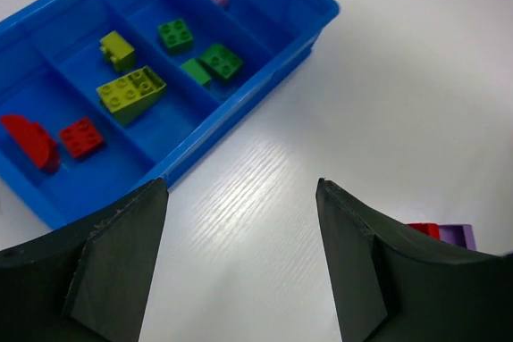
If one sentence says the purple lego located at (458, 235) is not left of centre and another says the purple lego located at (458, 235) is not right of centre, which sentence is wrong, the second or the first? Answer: The second.
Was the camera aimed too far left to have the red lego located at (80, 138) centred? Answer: No.
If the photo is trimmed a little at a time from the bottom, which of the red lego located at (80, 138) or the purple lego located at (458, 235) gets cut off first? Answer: The purple lego.
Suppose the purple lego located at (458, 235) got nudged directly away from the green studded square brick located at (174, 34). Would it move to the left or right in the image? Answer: Right.
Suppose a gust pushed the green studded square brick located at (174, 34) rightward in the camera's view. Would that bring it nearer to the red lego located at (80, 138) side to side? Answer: No.
